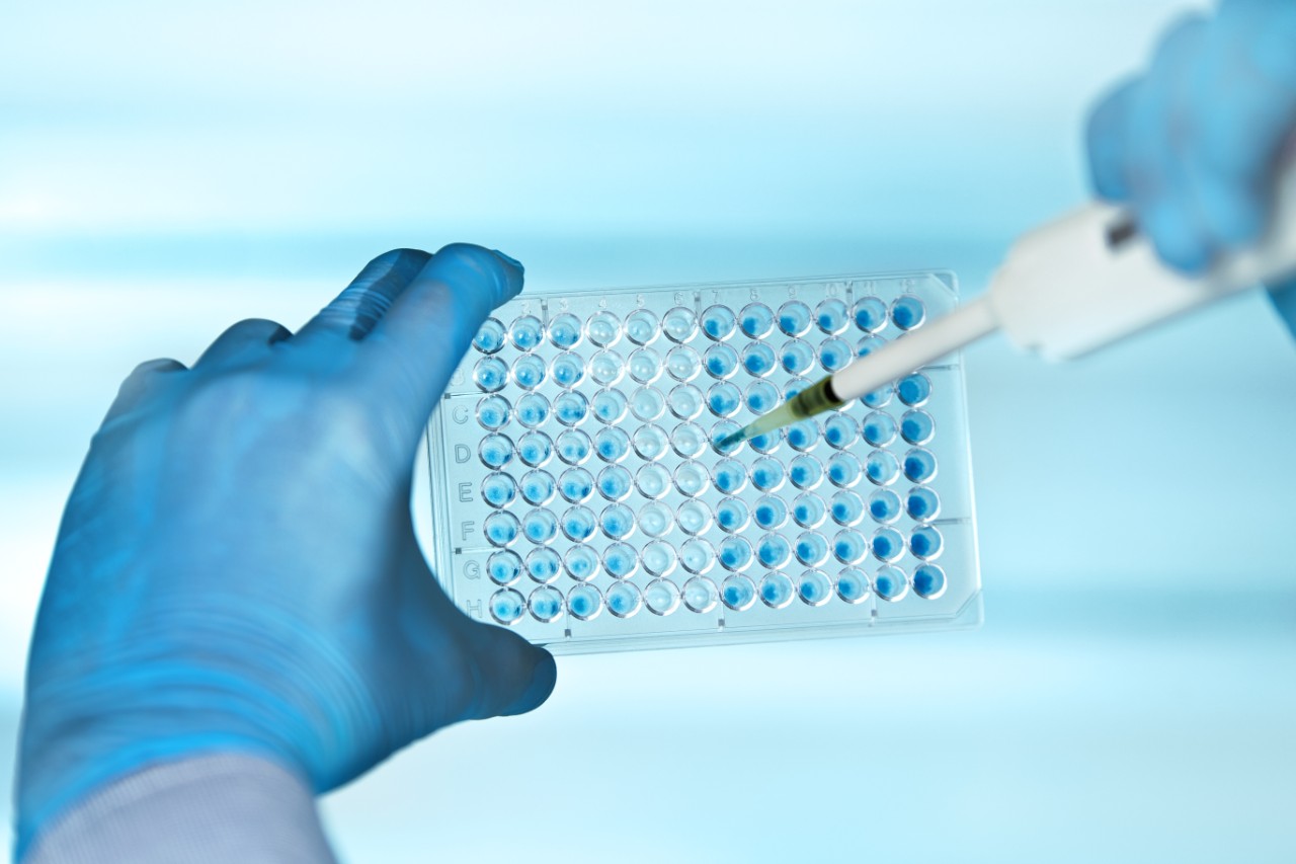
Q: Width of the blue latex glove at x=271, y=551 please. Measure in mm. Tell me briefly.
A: Just about 102 millimeters.
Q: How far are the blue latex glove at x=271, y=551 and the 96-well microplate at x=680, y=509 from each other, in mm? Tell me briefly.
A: 114 millimeters or so.
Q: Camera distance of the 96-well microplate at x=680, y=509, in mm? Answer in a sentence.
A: Its depth is about 376 millimeters.
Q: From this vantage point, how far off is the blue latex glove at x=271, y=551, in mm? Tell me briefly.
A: Estimated at 299 millimeters.
